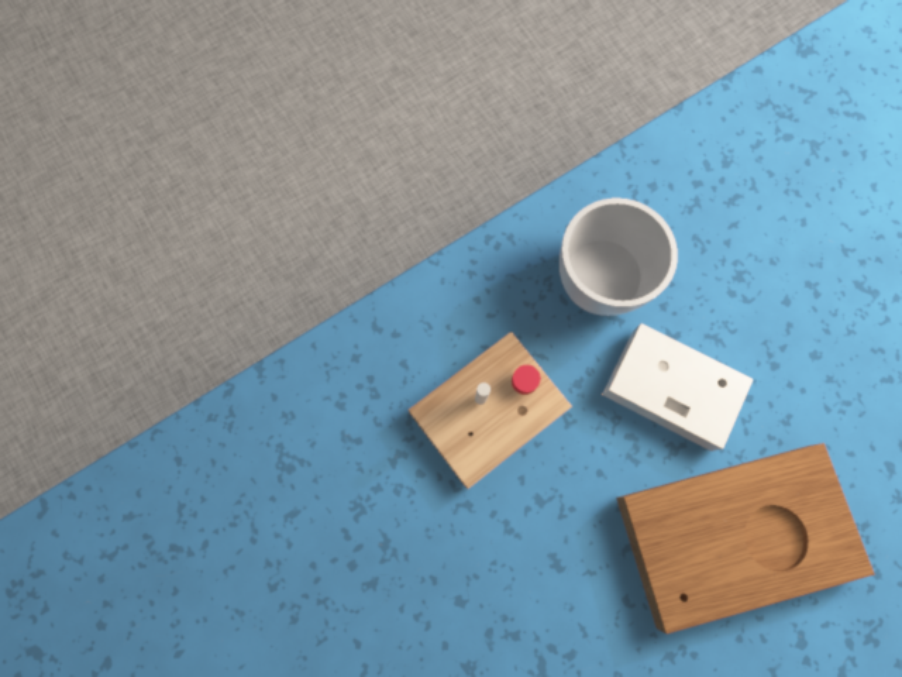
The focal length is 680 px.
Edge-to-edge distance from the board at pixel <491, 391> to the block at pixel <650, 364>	29mm
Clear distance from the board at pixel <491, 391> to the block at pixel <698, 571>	72mm
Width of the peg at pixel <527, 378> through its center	20mm
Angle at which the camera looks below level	76°
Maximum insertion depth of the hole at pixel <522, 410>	5mm
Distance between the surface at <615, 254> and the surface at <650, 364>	95mm
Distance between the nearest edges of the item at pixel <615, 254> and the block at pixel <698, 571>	127mm
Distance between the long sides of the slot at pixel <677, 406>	9mm
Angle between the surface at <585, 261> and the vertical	90°
